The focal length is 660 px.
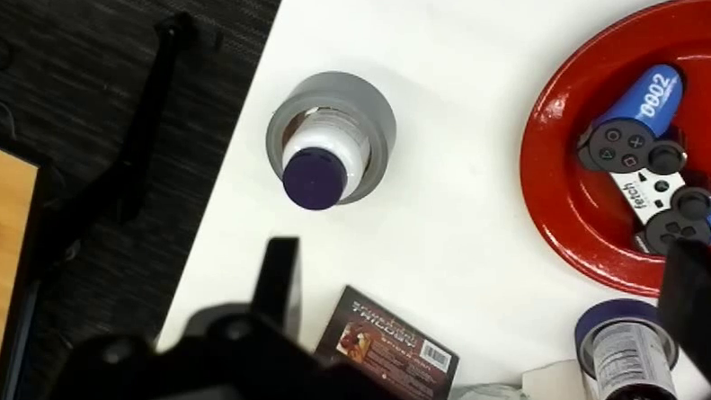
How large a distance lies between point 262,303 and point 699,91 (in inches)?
18.83

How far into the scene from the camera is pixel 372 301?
0.663 metres

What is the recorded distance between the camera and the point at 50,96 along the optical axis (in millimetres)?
1519

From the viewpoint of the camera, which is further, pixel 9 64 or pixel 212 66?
pixel 9 64

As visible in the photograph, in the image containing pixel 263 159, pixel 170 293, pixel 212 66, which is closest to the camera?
pixel 263 159

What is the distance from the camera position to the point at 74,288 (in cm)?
178.2

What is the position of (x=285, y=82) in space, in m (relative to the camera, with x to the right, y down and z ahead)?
(-0.060, -0.102, 0.569)

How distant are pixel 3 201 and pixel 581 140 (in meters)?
0.625

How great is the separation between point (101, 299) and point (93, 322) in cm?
9.3

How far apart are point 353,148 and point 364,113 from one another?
3.7 centimetres

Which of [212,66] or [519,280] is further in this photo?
[212,66]

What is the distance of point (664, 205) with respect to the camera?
0.503 m

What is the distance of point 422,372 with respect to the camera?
65.2cm

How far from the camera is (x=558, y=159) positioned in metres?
0.533

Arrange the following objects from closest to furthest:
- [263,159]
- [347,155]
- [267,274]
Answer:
[267,274], [347,155], [263,159]

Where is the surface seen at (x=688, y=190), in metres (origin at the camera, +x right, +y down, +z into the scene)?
(0.248, -0.007, 0.488)

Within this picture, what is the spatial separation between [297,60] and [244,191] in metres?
0.144

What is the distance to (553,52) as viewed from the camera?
1.677ft

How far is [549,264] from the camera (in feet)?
1.980

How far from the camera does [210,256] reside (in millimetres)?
679

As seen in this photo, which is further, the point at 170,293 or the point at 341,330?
the point at 170,293

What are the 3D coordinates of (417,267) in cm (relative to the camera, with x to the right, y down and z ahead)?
(6.0, 6.5, 63.4)

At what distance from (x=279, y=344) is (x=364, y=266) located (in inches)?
21.16
